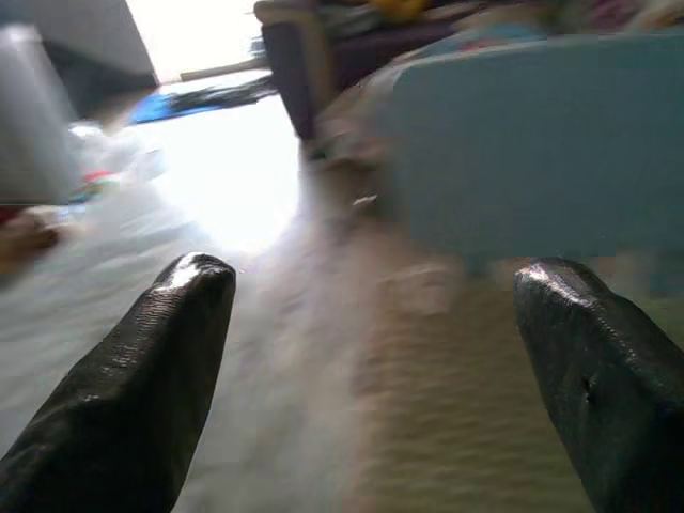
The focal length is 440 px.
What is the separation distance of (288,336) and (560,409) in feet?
3.111

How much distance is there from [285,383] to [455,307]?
569mm

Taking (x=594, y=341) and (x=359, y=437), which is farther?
(x=359, y=437)

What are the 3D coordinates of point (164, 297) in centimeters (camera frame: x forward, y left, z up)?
(7.8, 3.2, -0.8)

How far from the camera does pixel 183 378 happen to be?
73mm

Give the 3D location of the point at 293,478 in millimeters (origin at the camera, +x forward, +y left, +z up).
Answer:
(784, 92, -404)

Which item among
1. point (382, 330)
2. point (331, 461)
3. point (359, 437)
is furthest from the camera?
point (331, 461)

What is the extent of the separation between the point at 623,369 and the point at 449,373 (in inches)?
13.51

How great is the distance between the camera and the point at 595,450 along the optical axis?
70 mm

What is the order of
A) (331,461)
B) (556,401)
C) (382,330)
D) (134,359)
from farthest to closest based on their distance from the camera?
1. (331,461)
2. (382,330)
3. (556,401)
4. (134,359)

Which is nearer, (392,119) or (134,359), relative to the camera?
(134,359)

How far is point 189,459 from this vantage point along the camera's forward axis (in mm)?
79

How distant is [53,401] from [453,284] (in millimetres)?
427

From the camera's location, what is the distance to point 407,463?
1.145ft

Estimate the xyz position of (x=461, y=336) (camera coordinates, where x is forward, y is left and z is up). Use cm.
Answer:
(41.5, -11.1, -7.8)

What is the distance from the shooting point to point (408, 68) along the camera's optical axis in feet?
1.250

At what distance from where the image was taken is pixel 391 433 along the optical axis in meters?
0.368

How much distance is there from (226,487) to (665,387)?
2.862ft

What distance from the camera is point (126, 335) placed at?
0.068 m

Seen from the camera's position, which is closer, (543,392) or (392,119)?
(543,392)

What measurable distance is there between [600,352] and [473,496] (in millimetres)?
310

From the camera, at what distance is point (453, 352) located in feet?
1.327

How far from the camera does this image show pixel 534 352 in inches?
3.64
